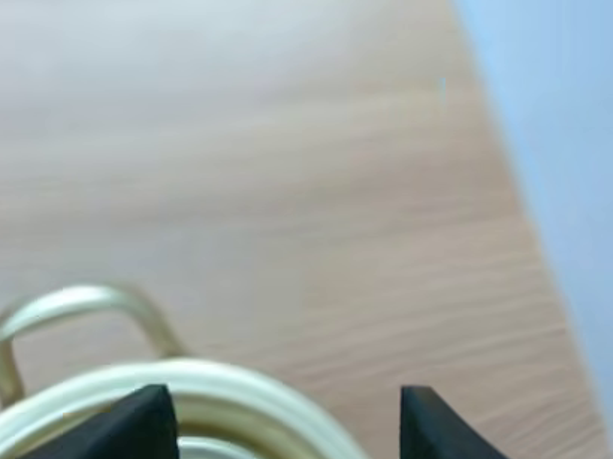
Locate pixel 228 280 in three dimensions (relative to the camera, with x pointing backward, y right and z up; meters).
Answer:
(-0.298, -0.039, -0.026)

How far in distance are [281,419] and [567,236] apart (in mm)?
174

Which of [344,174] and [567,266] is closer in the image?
[567,266]

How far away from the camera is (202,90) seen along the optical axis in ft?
1.117

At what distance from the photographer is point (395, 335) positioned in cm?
29.7

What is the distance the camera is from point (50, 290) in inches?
11.24

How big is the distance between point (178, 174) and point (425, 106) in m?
0.152

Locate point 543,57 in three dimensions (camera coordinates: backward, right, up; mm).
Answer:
(-286, 120, 87)

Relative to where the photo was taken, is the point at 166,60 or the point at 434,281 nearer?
the point at 434,281

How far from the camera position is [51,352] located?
27.5 centimetres

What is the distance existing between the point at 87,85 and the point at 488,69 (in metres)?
0.231

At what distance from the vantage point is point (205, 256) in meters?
0.301

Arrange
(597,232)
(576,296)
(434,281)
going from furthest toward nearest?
(434,281) > (576,296) > (597,232)

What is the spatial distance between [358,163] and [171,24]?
140 mm

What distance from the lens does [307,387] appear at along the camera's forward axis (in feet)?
0.922

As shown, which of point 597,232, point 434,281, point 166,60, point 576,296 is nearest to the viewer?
point 597,232

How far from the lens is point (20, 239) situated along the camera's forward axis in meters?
0.294

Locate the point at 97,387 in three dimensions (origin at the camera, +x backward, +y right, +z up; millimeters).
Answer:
(-202, -71, -55)

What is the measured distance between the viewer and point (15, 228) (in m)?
0.296

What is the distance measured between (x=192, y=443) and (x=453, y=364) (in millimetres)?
146

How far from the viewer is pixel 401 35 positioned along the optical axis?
14.68 inches

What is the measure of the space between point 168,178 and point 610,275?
0.744ft
